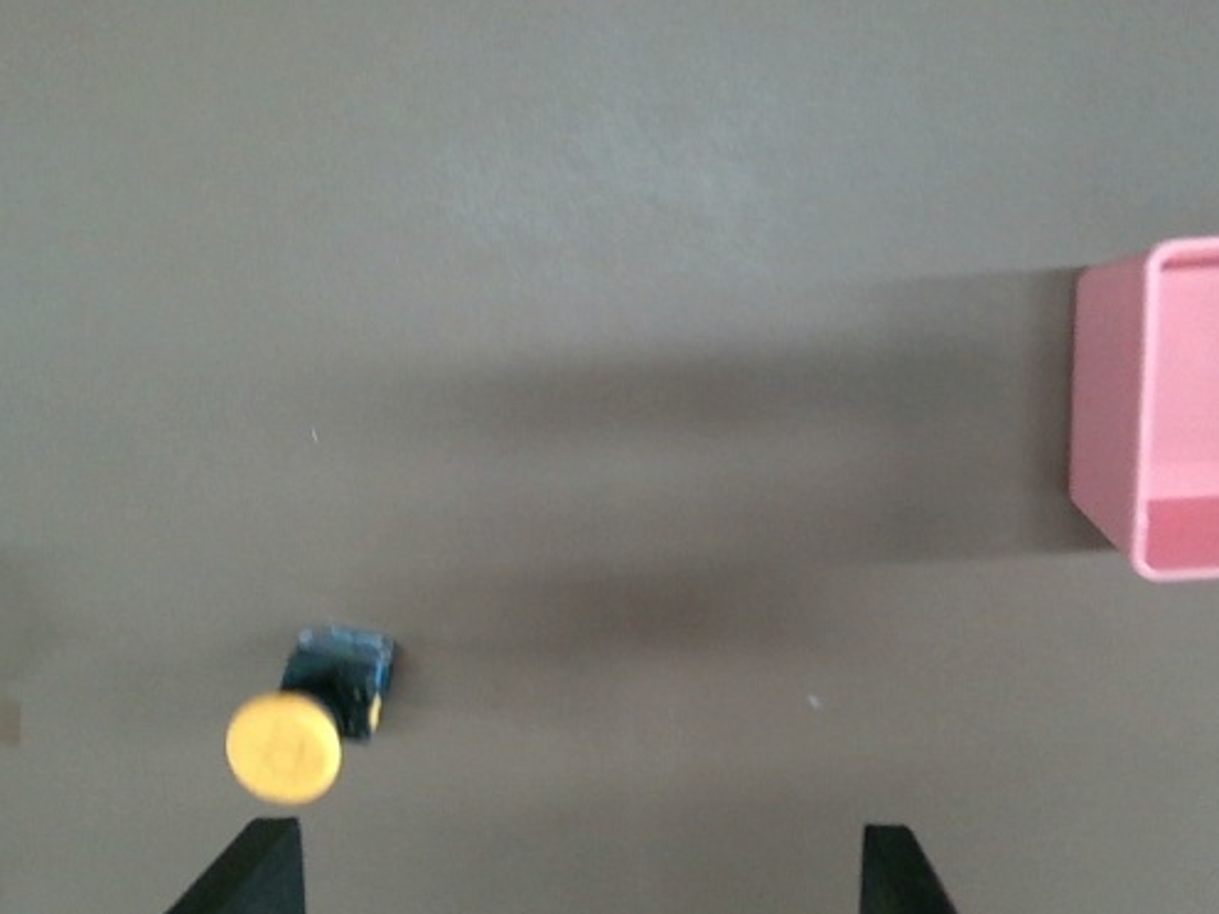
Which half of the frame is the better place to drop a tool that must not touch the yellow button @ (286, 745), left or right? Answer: right
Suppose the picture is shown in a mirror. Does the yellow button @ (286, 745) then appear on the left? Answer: no
